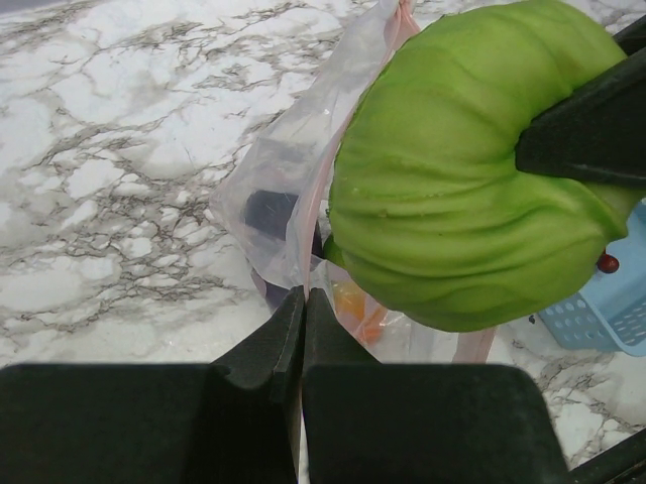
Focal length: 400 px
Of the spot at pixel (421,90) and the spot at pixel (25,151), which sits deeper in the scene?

The spot at pixel (25,151) is farther.

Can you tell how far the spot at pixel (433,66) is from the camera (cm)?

Looks like 9.5 cm.

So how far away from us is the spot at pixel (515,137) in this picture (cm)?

I'd estimate 9.6 cm.

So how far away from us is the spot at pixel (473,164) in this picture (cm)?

9.5 cm.

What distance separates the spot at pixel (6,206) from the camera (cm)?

40.2 cm, roughly.

